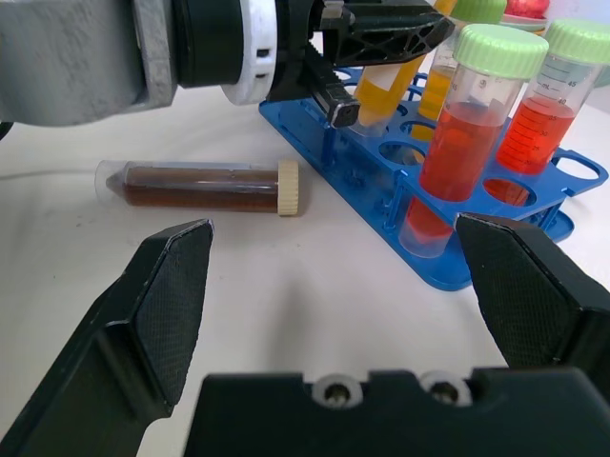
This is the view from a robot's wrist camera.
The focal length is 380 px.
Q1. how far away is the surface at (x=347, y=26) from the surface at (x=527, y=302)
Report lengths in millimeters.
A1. About 125 mm.

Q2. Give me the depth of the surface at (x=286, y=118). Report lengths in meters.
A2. About 0.284 m.

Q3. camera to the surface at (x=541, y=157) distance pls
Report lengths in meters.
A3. About 0.209 m.

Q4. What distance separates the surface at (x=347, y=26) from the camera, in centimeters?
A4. About 14.9 cm.

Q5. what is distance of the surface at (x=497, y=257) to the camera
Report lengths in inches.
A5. About 3.3 in.

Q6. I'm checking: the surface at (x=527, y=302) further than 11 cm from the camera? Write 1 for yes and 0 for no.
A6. 0

